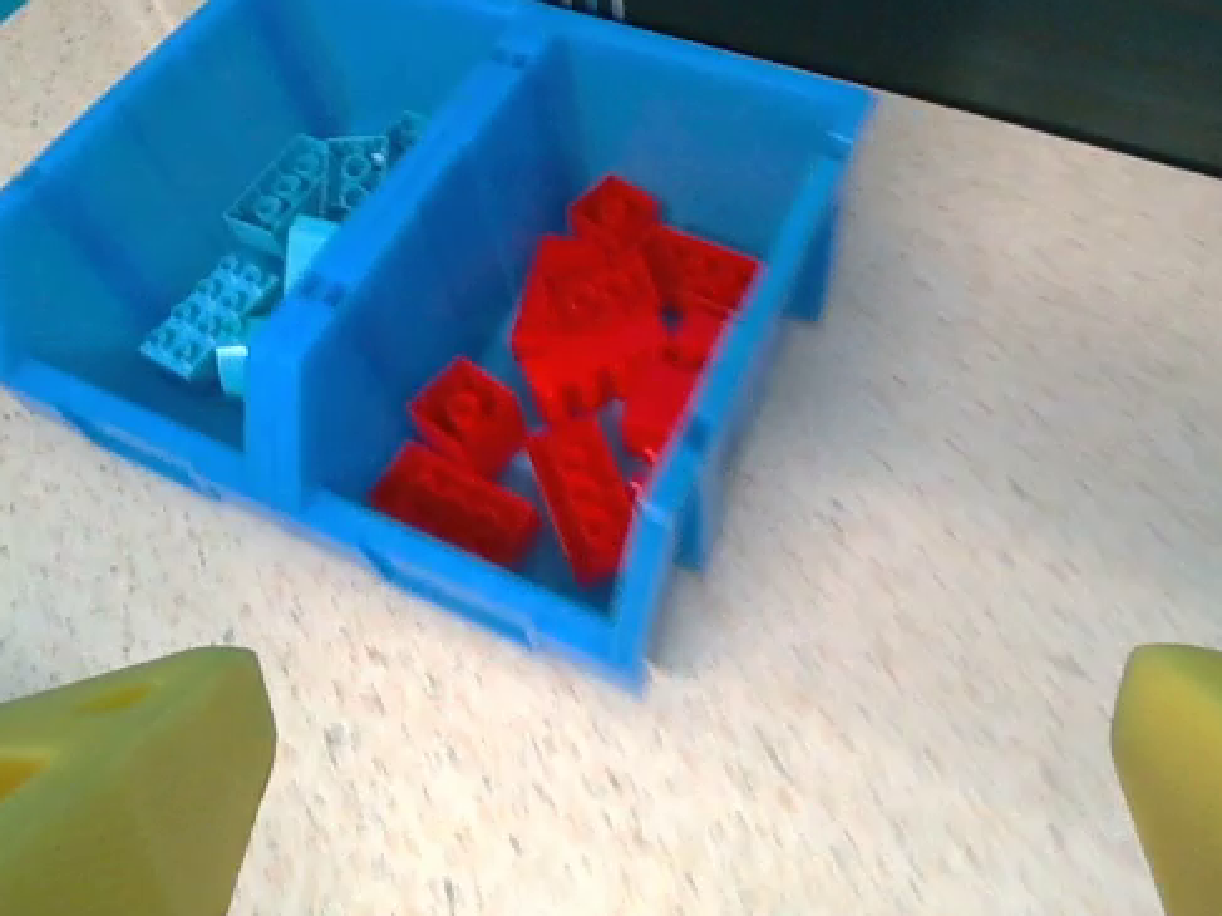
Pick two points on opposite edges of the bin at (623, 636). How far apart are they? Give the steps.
Physical size ≈ 24.3 cm
Opposite edges: (278, 515), (517, 1)
Apparent size = √((517 − 278)² + (515 − 1)²) = 567 px
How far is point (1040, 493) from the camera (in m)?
0.420
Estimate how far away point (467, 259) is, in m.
0.427
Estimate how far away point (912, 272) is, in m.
0.489
